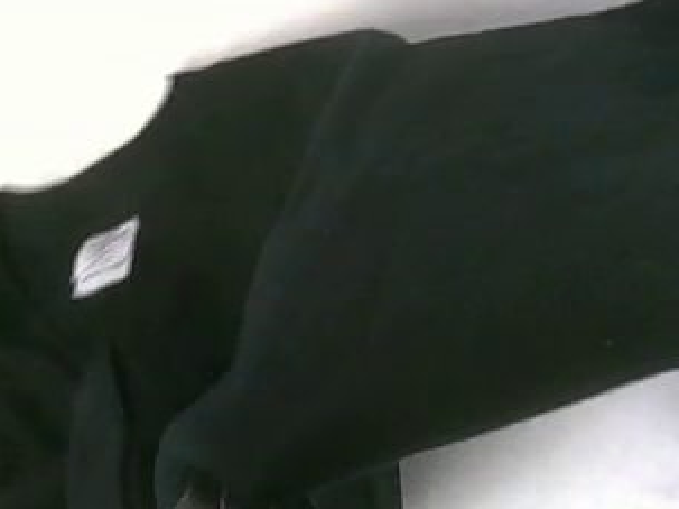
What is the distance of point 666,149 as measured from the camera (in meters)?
0.237

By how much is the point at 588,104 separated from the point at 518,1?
0.204ft

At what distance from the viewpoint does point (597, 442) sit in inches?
11.66

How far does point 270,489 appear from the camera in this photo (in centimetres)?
11.4

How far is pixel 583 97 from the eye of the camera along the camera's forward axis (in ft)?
0.832

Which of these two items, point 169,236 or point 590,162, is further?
point 169,236

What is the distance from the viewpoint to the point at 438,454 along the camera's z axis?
12.71 inches

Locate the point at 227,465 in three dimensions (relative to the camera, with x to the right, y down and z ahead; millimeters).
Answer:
(-16, 31, 126)

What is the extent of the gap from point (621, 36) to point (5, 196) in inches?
11.22

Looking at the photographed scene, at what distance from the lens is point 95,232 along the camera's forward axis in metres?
0.383

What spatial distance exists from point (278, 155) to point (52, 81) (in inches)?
5.07

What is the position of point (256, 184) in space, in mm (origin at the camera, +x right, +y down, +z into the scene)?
(-32, -26, 340)

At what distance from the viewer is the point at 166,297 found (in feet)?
1.188

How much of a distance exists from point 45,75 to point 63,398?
0.147 meters

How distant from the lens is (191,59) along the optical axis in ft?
1.173
